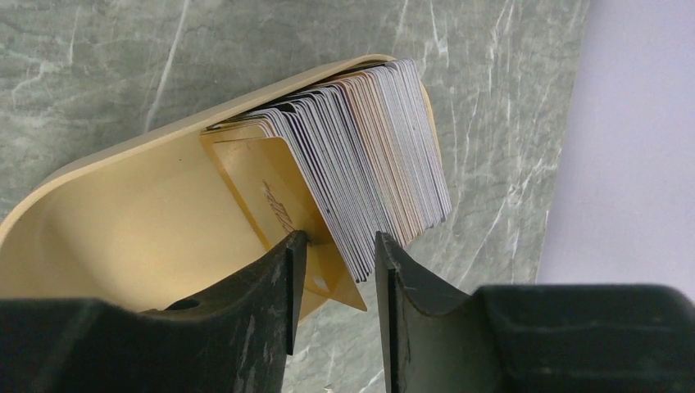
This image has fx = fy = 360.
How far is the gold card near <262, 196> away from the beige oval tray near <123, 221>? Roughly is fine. approximately 6 centimeters
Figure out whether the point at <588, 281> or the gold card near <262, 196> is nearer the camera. the gold card near <262, 196>
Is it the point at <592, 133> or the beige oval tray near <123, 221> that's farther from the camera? the point at <592, 133>
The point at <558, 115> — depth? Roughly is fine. approximately 36 centimeters
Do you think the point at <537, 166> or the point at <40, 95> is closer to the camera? the point at <40, 95>
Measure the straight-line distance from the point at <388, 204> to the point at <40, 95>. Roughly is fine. approximately 14 centimeters
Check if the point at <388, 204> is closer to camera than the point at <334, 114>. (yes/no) no
